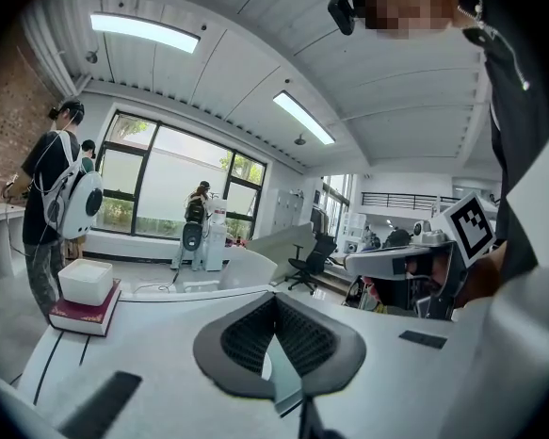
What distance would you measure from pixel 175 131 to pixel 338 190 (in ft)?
20.715

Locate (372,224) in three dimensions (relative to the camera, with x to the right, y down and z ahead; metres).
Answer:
(5.931, 0.285, 7.674)

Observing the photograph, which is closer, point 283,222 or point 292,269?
point 292,269

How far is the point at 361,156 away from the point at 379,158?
0.547 m

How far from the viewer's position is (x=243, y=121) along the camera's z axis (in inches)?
97.14

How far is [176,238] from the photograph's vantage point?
8.339 feet

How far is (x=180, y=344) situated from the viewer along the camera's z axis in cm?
24.1

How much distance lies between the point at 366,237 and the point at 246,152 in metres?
6.784

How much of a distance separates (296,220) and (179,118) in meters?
3.416

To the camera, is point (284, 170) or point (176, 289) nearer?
point (176, 289)

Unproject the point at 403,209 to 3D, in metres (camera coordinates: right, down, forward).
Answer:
(6.610, -0.551, 5.871)

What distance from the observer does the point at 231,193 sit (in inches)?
128.67

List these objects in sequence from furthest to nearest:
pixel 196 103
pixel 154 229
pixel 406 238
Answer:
pixel 154 229, pixel 196 103, pixel 406 238

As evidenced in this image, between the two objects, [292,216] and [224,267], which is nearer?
[224,267]

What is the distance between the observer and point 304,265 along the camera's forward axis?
2.432 meters

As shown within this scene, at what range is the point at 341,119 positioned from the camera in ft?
5.648

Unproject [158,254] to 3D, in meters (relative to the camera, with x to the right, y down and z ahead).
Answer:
(-2.040, 0.612, 2.061)

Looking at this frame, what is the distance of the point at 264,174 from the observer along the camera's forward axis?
12.204 ft

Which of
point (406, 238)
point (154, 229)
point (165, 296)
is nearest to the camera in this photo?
point (165, 296)

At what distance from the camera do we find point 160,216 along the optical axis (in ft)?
7.578

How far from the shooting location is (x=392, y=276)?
0.128m

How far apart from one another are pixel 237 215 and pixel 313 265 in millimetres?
2102

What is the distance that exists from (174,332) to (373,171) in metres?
3.848
